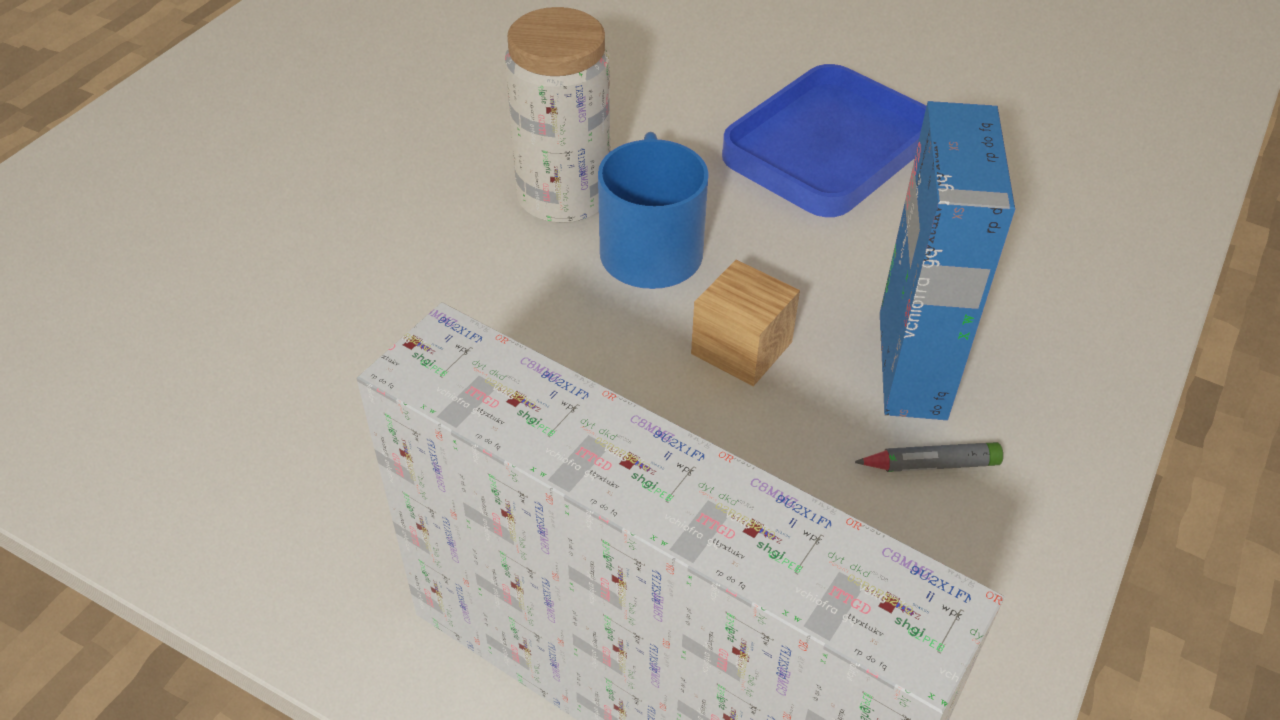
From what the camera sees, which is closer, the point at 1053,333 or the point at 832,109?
the point at 1053,333

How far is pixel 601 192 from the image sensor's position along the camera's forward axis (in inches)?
32.91

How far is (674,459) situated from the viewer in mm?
502

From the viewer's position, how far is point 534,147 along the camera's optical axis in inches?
34.02

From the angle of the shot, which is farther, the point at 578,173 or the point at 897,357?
the point at 578,173

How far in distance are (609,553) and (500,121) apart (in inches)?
23.36

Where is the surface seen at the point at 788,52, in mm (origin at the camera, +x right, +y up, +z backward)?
(136, 282, -1082)

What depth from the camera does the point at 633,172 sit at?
88.3cm

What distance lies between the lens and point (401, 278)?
2.875ft

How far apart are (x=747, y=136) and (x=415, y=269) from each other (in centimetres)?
30.5

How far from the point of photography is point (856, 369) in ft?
2.689

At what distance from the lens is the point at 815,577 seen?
18.26 inches

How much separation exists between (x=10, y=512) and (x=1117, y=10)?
103.4cm

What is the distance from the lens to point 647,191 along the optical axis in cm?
90.0

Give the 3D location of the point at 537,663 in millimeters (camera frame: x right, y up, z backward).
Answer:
(-54, -160, -624)

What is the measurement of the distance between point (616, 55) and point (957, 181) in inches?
19.24

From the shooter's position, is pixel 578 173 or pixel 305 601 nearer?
pixel 305 601
